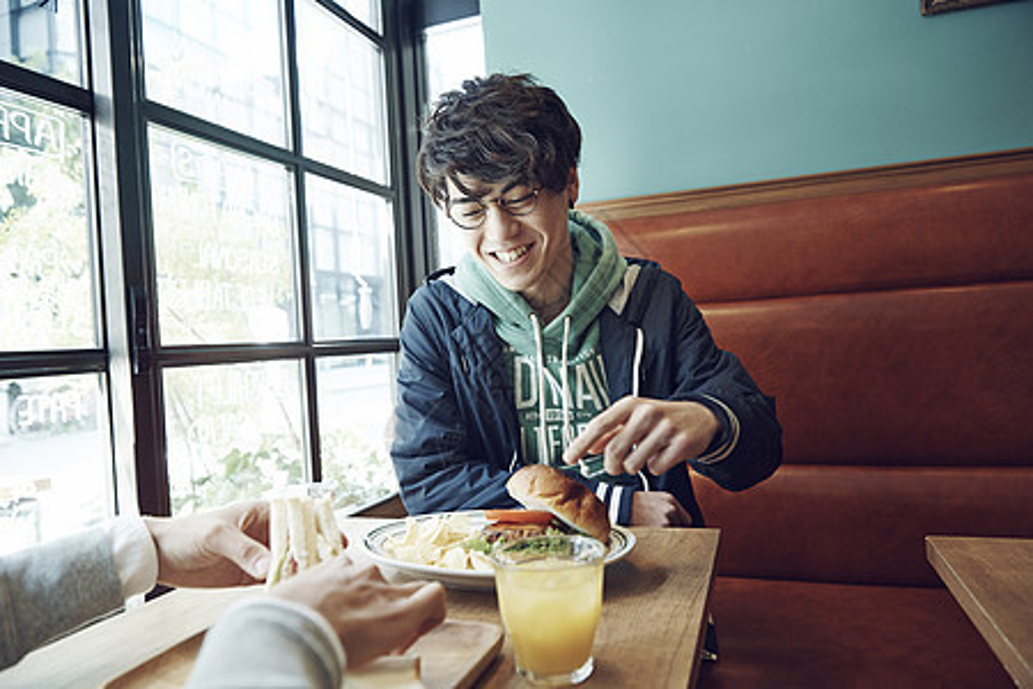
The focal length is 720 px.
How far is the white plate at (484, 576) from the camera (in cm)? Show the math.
Endpoints: (361, 547), (635, 547)
True size ≈ 31.1 cm
Apparent size = 635 - 361 = 274 px
Depth = focal length × true size / apparent size = 720 × 31.1 / 274 = 81.7 cm
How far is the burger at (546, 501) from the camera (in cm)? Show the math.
Endpoints: (505, 490), (608, 513)
True size ≈ 13.1 cm
Apparent size = √((608 - 505)² + (513 - 490)²) = 106 px
Depth = focal length × true size / apparent size = 720 × 13.1 / 106 = 89.0 cm
